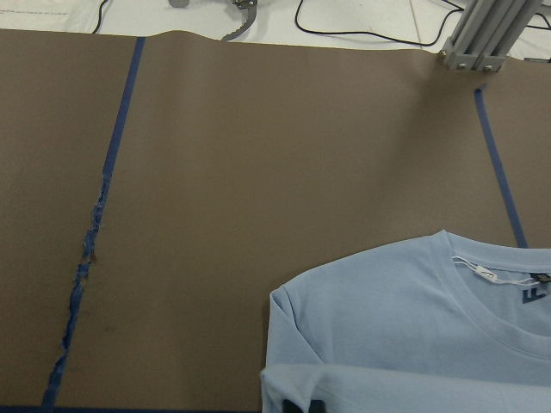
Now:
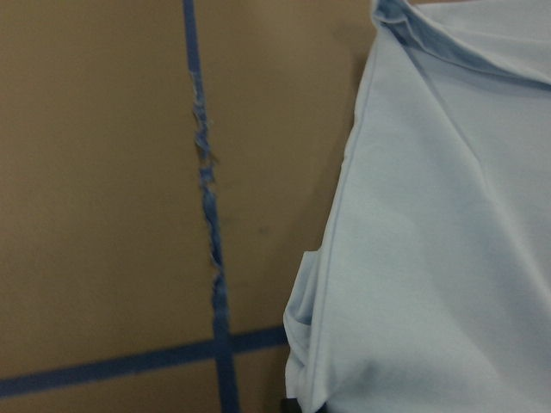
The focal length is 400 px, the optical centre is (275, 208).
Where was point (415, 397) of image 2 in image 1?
out of view
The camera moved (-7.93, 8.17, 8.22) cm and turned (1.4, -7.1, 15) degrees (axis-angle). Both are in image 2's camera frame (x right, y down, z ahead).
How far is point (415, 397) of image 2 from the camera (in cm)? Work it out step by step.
In image 1: out of view, so can't triangulate
Depth: about 18.9 cm
